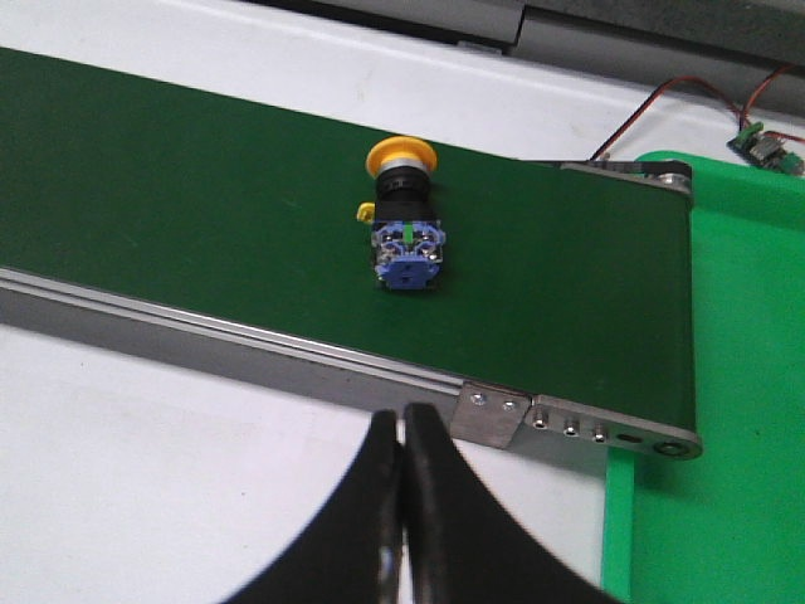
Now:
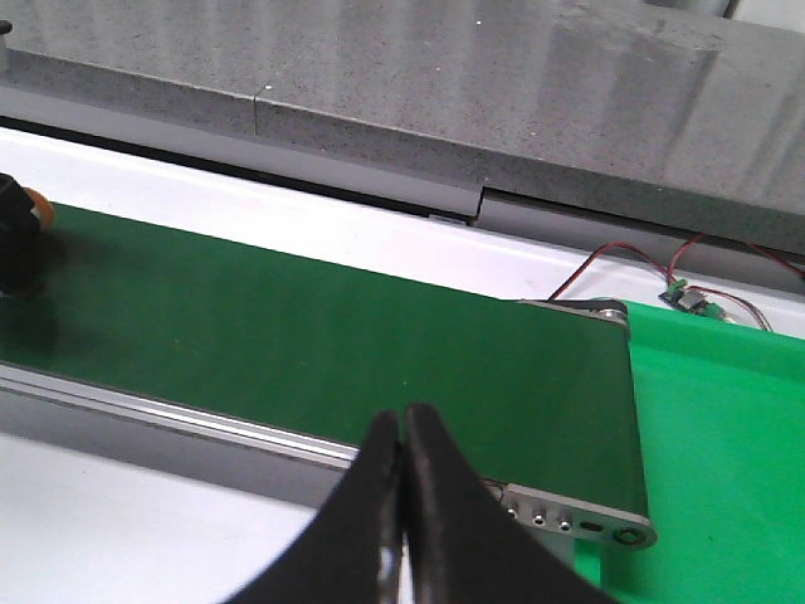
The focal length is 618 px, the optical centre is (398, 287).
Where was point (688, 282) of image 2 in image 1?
[765, 126]
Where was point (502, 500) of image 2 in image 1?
[530, 410]
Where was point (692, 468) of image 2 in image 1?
[746, 353]
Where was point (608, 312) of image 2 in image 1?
[668, 178]
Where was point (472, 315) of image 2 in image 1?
[505, 186]
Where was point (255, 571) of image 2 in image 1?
[269, 468]
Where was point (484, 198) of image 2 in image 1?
[526, 19]
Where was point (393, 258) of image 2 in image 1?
[414, 102]
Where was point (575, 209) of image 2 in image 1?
[638, 33]
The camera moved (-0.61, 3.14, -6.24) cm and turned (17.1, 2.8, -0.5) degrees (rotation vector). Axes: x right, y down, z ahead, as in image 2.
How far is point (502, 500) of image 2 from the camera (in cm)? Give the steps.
In image 1: (530, 410)
Lens distortion: small
Without the rotation = (530, 410) rotated by (-17.1, -2.8, 0.5) degrees = (510, 619)
Shift in y = 619 - 500 = 119 px
Pixels from centre = 619 - 287 = 332 px
Depth = (focal length * move down - pixels from centre * move ahead) / shift = (618 * 3.14 - 332 * (-6.24)) / 119 = (1940.52 - (-2071.68)) / 119 = 4012.2 / 119 = 33.7 cm
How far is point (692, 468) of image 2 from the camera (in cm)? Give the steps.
In image 1: (746, 353)
Lens distortion: small
Without the rotation = (746, 353) rotated by (-17.1, -2.8, 0.5) degrees = (732, 550)
Shift in y = 550 - 468 = 82 px
Pixels from centre = 550 - 287 = 263 px
Depth = (focal length * move down - pixels from centre * move ahead) / shift = (618 * 3.14 - 263 * (-6.24)) / 82 = (1940.52 - (-1641.12)) / 82 = 3581.64 / 82 = 43.7 cm
